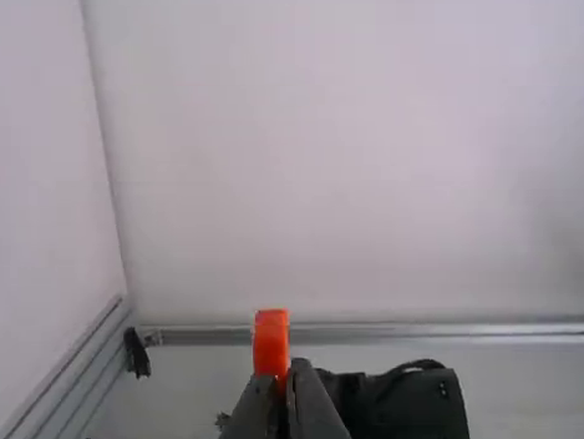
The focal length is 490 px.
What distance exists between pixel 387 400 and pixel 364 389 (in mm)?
17

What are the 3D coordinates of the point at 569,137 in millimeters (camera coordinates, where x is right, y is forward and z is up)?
(508, 891, 149)

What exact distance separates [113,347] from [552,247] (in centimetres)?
86.1

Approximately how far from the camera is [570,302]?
0.989 metres

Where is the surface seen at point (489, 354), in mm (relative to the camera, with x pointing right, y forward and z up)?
(396, 982, -270)

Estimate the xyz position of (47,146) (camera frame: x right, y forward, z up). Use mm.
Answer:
(-385, 752, 115)

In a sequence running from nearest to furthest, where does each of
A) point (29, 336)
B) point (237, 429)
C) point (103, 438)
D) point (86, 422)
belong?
point (237, 429) → point (29, 336) → point (86, 422) → point (103, 438)

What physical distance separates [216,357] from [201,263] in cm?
20.2

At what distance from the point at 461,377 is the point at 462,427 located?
73.1 centimetres

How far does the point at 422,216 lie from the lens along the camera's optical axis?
951 mm

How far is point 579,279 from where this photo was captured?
97.3 centimetres

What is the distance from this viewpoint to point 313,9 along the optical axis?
854 mm

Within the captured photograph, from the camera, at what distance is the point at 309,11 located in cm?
85.5

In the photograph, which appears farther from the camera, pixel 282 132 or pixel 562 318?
pixel 562 318

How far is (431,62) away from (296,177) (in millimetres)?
320

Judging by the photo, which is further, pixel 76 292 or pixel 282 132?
pixel 282 132

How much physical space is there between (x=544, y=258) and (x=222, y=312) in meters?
0.661

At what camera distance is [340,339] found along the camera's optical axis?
1.003 metres

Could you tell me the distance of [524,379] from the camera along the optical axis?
0.944 meters

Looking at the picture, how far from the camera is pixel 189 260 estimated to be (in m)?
1.008

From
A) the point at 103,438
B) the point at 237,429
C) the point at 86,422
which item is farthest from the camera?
the point at 103,438

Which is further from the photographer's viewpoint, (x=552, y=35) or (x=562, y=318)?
(x=562, y=318)

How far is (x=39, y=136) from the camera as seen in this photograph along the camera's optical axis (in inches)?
28.71
